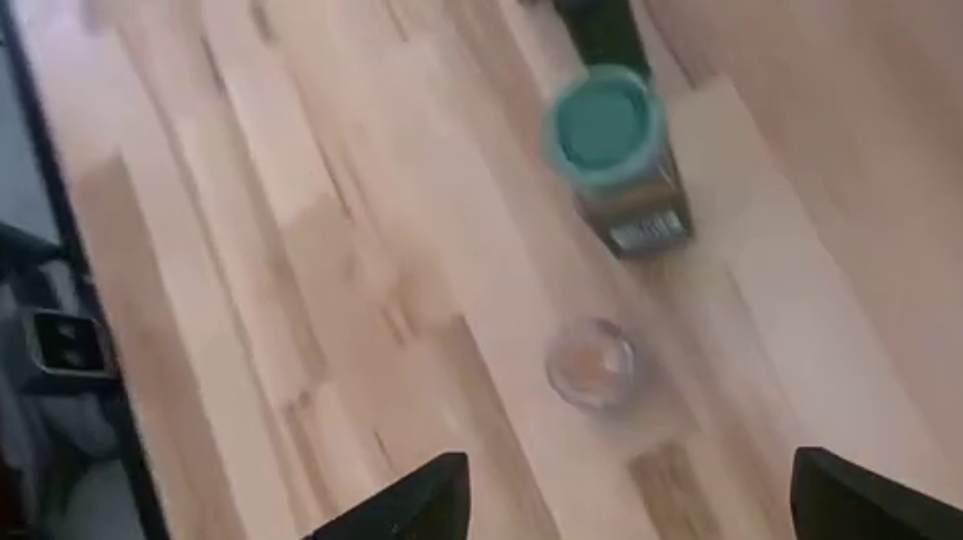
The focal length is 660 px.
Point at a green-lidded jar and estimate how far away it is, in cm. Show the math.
Position in the image: (608, 124)
Edge pixels: (560, 175), (669, 148)
Apparent size = √((669 - 560)² + (175 - 148)²) = 112 px
True size ≈ 4.0 cm
Distance = focal length · true size / apparent size = 660 · 4.0 / 112 = 23.6 cm
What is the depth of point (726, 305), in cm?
32.6
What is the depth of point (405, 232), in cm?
37.8
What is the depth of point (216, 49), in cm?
42.9
